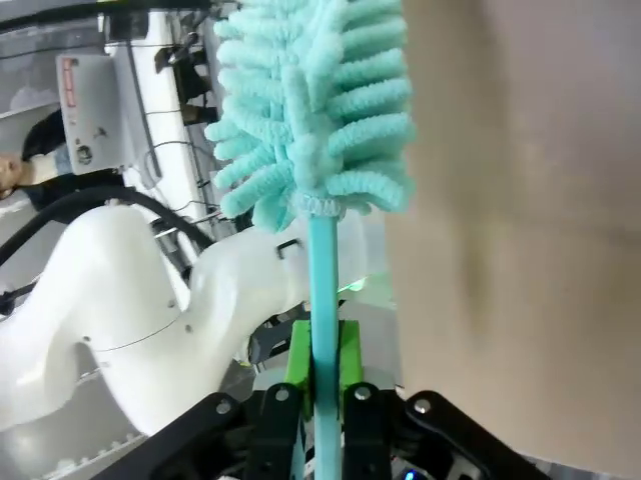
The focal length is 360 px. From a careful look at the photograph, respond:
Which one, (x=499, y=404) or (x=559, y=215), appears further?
(x=499, y=404)

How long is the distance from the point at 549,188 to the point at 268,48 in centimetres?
20.4

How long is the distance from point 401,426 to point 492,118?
0.217 metres

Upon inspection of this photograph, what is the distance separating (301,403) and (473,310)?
0.227 m

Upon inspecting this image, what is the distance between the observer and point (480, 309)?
278 millimetres

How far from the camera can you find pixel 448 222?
27.9 centimetres

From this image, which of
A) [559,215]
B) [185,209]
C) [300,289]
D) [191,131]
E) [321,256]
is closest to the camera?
[321,256]

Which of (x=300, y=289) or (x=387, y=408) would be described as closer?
(x=387, y=408)

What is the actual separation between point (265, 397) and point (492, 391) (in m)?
0.273

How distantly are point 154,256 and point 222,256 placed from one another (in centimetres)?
8.0

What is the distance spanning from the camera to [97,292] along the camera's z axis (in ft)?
0.946

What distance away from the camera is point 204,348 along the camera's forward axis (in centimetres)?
36.8

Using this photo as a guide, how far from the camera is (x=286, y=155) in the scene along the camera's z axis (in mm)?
104

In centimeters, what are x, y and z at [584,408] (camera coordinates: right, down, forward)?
(21.8, 13.3, 22.1)

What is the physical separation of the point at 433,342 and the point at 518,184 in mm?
171

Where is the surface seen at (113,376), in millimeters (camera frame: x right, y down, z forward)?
(-221, 138, 326)

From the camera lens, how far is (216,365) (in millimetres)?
381

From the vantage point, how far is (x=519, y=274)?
9.62 inches

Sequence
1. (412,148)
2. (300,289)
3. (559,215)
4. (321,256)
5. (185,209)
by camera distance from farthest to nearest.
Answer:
(185,209) → (300,289) → (412,148) → (559,215) → (321,256)

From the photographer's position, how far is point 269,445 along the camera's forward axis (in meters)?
0.079

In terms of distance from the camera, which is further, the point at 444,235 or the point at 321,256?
the point at 444,235

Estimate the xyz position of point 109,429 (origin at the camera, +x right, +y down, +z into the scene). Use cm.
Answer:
(-151.2, 130.8, 205.3)

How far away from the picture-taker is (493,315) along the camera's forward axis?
27.1 centimetres
